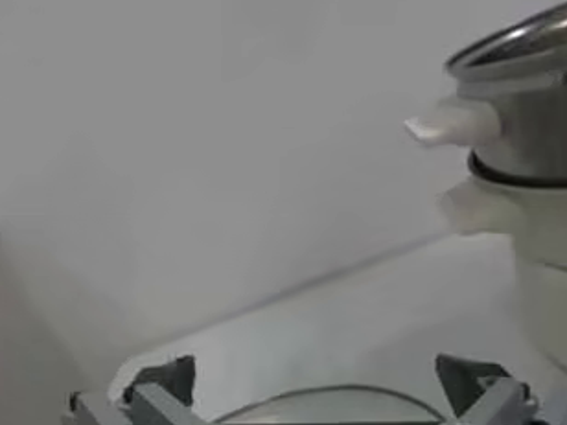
* **pixel (273, 199) depth estimate (millimeters):** 715
* **pixel (426, 374) depth estimate (millimeters):** 477
* **pixel (385, 177) depth estimate (millimeters):** 715
* **pixel (503, 81) depth estimate (millimeters):** 328
